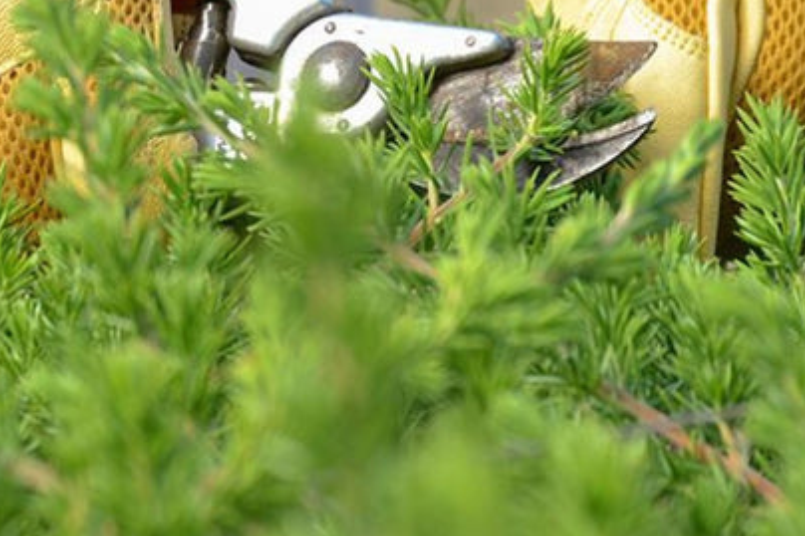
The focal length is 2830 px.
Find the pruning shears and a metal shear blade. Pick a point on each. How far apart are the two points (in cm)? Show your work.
Pruning shears: pixel (343, 56), depth ≈ 67.9 cm
Metal shear blade: pixel (499, 100), depth ≈ 65.6 cm
Gap in the image plane ≈ 3.7 cm
Depth gap = 67.9 − 65.6 = 2.3 cm
Total distance = √(gap in the image plane² + depth gap²) = √(3.7² + 2.3²) = 4.4 cm
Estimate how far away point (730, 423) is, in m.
0.53
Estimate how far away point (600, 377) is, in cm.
53.2
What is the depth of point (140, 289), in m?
0.51
